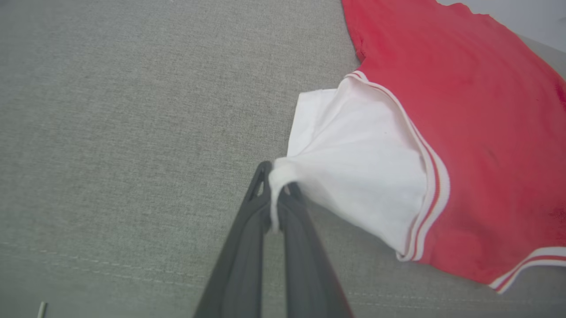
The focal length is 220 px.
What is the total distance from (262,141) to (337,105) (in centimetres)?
7.0

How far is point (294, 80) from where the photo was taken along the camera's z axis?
0.640 feet

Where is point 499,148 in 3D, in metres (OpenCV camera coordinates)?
(0.205, -0.004, 0.193)

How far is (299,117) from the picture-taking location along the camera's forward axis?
174 mm

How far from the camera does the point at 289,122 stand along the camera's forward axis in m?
0.17

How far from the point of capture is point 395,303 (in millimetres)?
137

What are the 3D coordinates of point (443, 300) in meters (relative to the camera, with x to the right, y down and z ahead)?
(0.112, 0.103, 0.142)

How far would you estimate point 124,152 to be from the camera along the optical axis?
0.483 feet

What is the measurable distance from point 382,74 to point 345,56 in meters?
0.04

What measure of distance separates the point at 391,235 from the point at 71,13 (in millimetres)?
356

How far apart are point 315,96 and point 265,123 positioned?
5.2 centimetres

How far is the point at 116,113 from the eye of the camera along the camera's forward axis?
0.16 m

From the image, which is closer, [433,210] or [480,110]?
[433,210]

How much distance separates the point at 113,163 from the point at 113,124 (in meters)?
0.03

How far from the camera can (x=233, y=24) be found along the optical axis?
0.22 meters

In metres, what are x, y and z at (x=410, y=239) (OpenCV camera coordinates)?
(0.090, 0.061, 0.148)

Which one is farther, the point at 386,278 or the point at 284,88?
the point at 284,88

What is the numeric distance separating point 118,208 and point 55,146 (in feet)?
0.22

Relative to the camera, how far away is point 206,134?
160 millimetres

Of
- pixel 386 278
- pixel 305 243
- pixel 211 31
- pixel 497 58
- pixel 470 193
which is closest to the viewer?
pixel 305 243

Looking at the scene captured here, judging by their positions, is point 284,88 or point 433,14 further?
point 433,14

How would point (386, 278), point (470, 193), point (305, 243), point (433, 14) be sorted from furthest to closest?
1. point (433, 14)
2. point (470, 193)
3. point (386, 278)
4. point (305, 243)

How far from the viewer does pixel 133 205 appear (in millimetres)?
137
